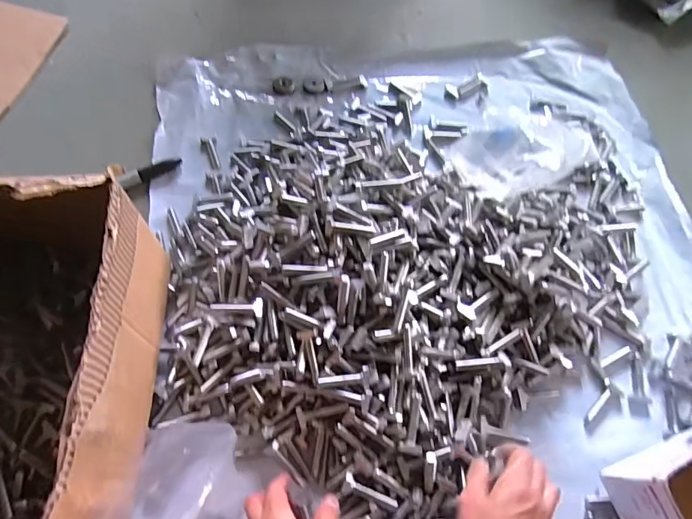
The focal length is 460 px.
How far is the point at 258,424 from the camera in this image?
46.2 cm

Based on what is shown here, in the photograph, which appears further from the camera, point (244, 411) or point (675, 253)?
point (675, 253)

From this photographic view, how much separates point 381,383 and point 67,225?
380mm

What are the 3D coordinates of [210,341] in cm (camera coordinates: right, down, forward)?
(-14.0, 8.4, 45.7)

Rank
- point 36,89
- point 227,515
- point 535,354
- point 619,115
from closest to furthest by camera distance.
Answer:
point 227,515
point 535,354
point 36,89
point 619,115

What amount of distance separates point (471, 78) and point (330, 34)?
0.741 feet

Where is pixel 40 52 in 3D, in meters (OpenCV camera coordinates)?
(-0.448, -0.302, 0.633)

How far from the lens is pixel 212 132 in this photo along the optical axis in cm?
61.5

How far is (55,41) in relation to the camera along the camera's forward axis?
645 mm

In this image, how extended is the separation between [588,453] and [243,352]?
0.376 metres

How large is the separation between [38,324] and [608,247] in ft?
2.118

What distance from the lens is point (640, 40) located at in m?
0.820

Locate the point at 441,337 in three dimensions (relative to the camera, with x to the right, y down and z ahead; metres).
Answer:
(0.099, 0.082, 0.490)

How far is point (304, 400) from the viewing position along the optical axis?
45.7 cm

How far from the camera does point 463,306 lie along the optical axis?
1.637 ft

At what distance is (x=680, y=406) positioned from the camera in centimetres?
52.7

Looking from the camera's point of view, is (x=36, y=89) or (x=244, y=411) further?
(x=36, y=89)

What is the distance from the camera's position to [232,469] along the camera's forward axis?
0.443 meters

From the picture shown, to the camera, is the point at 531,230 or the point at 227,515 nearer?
the point at 227,515

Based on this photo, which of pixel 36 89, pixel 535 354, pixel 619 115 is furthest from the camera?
pixel 619 115

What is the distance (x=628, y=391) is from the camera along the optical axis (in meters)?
0.529

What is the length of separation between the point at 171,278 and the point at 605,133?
2.028 feet

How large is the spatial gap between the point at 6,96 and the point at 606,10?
0.984 metres
